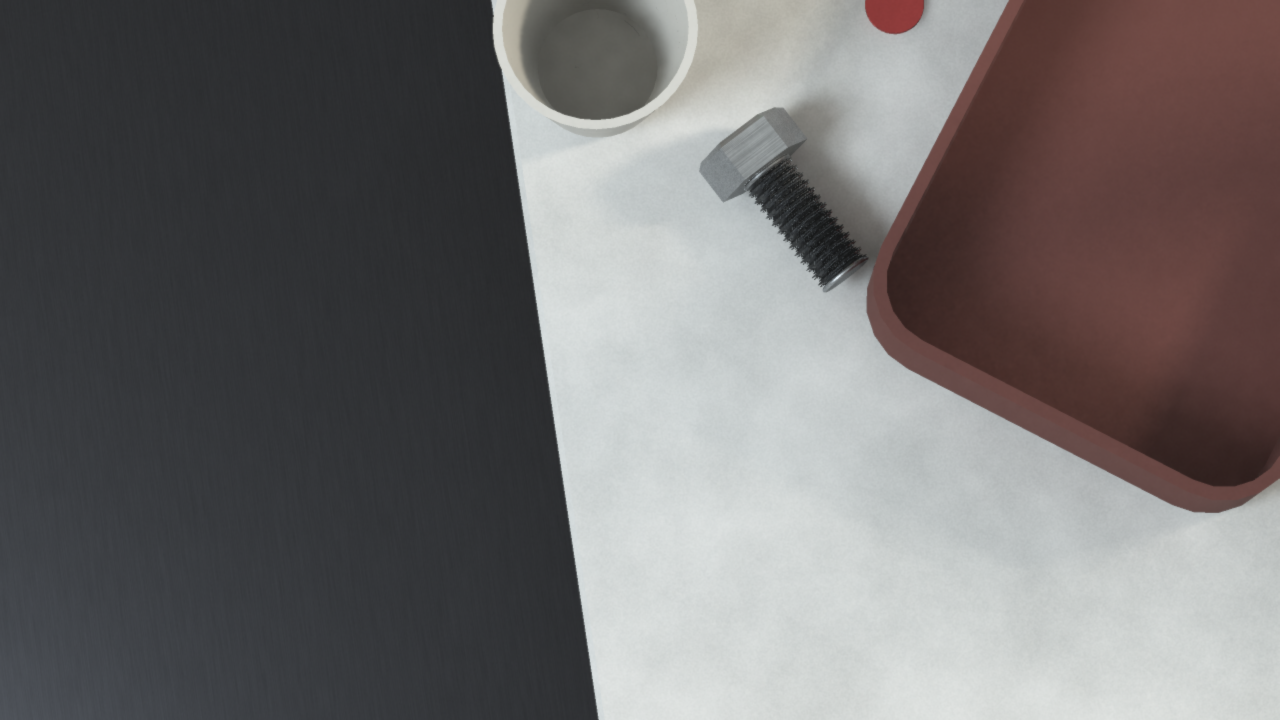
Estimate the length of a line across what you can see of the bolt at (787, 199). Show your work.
Real span ≈ 6.2 cm
Edge pixels: (734, 131), (847, 277)
Apparent span = √((847 - 734)² + (277 - 131)²) = 185 px
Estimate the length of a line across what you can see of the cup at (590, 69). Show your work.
Real span ≈ 6.1 cm
Edge pixels: (502, 69), (688, 69)
Apparent span = 688 - 502 = 186 px
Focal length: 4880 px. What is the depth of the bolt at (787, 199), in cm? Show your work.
Distance = focal length · real span / apparent span = 4880 · 6.2 / 185 = 163.5 cm
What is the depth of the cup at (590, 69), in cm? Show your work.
Distance = focal length · real span / apparent span = 4880 · 6.1 / 186 = 160.0 cm
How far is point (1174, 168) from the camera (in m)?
1.66
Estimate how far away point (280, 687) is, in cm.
246.8
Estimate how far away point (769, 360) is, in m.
1.66
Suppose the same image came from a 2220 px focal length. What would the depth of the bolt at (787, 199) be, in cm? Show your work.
Distance = focal length · real span / apparent span = 2220 · 6.2 / 185 = 74.4 cm
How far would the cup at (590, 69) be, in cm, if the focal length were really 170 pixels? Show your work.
Distance = focal length · real span / apparent span = 170 · 6.1 / 186 = 5.6 cm
